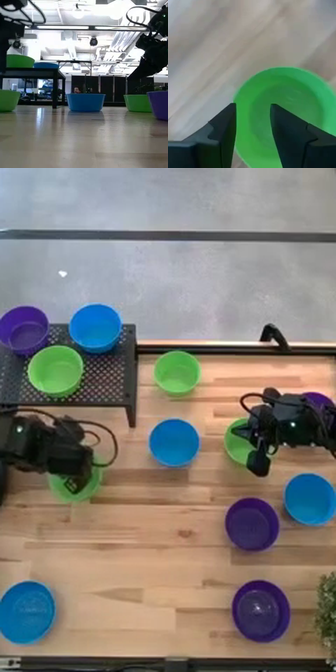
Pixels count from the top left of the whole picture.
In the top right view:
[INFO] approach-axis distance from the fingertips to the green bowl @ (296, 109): 96 mm.
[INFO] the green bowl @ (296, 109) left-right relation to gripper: Right.
